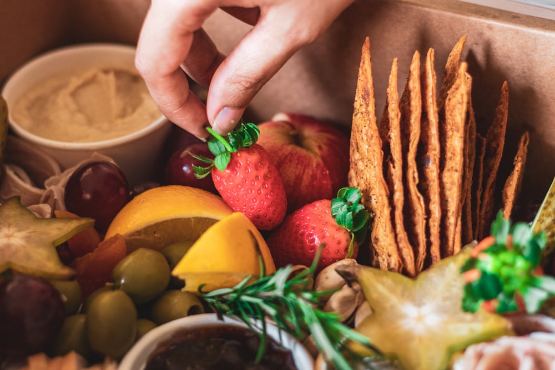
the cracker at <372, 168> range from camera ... 33 cm.
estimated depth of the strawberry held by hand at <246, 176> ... 33 cm.
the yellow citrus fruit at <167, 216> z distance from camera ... 33 cm.
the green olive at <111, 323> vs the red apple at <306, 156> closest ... The green olive.
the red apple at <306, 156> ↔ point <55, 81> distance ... 16 cm.
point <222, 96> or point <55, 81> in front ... Point <222, 96>.
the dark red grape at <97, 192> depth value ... 34 cm.
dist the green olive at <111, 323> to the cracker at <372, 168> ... 13 cm.
